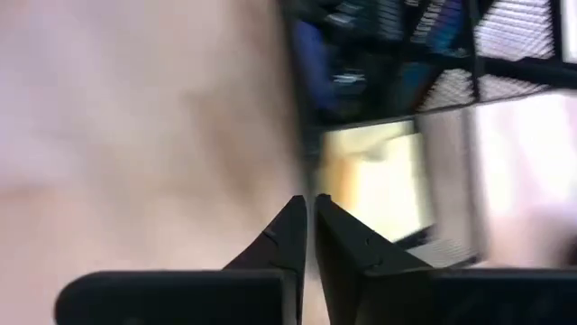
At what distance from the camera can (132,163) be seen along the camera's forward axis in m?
0.166

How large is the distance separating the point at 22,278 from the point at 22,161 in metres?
0.061

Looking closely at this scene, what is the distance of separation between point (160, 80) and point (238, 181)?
2.93 inches

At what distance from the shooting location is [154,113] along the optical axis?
0.168 meters

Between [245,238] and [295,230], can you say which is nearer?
[295,230]

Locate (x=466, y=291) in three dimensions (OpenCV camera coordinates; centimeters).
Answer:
(2.2, 1.6, 3.5)

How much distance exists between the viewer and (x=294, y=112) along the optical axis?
197 mm

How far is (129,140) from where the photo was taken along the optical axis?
0.541 feet

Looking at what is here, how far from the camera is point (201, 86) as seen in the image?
17.6 centimetres

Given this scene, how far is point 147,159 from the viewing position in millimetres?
168

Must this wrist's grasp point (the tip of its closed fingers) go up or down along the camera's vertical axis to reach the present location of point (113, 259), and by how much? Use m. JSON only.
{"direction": "down", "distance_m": 0.038}

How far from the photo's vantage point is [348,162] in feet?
0.648

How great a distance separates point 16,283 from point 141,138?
3.80 inches

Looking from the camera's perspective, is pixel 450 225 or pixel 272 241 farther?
pixel 450 225

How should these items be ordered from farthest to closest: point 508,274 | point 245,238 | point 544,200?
point 544,200 → point 245,238 → point 508,274

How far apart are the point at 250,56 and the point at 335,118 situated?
67mm

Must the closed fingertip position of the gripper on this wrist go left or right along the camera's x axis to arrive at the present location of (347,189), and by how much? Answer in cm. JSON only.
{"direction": "right", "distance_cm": 3.1}

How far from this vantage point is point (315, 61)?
0.180m

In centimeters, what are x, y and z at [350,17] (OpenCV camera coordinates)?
(3.9, -8.8, 18.0)

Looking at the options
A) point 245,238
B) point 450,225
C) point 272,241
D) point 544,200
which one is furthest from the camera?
point 544,200

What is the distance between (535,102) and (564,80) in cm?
20.7

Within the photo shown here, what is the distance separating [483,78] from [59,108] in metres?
0.214

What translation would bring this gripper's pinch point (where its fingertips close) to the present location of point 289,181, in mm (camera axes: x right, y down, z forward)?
(-9, -5, 89)

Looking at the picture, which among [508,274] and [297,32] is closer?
[508,274]

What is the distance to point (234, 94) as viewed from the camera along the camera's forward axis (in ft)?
0.600

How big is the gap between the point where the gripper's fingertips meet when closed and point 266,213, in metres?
0.090

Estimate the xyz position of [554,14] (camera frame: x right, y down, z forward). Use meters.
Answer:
(0.113, -0.061, 0.123)
